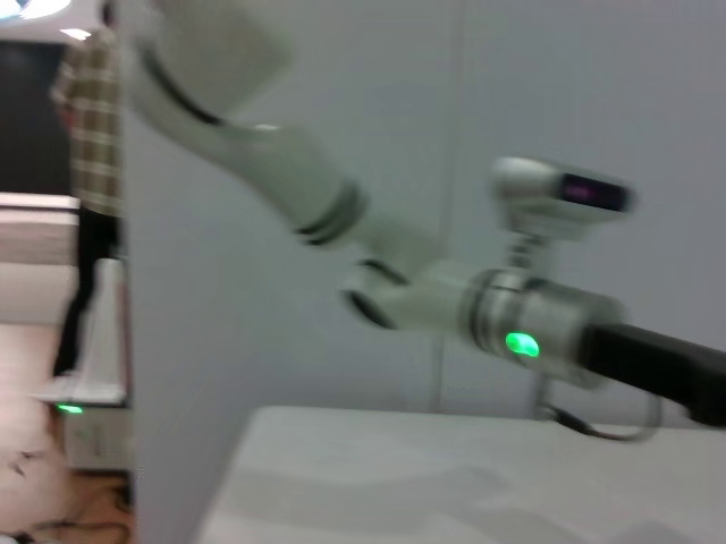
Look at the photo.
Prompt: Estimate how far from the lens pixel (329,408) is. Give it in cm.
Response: 84.1cm

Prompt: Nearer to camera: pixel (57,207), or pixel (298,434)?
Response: Pixel (298,434)

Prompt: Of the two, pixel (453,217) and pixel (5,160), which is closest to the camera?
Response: Pixel (453,217)

